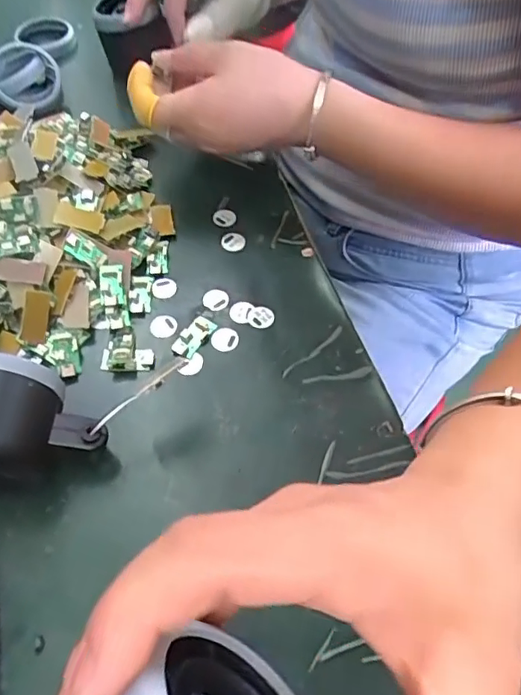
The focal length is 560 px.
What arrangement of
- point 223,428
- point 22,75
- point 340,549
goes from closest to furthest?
1. point 340,549
2. point 223,428
3. point 22,75

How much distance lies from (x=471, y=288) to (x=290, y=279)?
26.5 cm

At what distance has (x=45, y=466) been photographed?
0.277m

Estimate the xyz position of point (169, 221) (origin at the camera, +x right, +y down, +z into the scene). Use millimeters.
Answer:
(-66, -91, 403)

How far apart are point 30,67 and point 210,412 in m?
0.362

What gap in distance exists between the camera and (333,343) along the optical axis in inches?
13.76

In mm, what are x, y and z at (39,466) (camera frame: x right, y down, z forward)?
(-107, 58, 274)

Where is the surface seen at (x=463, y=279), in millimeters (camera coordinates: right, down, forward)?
(198, -66, 549)

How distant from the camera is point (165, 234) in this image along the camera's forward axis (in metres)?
0.396

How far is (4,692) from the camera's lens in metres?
0.248

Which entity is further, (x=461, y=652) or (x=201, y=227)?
(x=201, y=227)

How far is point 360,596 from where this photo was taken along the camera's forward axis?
126 mm

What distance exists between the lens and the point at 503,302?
58.1 centimetres

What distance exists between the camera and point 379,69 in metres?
0.447

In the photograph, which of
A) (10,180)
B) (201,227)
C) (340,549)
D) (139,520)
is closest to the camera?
(340,549)

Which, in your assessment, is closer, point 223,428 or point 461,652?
point 461,652

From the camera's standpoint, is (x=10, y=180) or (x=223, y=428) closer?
(x=223, y=428)

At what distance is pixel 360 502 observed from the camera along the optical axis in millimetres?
141

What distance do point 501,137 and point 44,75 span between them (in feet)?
1.250

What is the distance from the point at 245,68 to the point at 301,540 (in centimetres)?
34.1

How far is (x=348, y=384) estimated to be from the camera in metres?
0.336

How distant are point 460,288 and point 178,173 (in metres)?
0.302

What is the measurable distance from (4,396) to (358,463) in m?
0.186
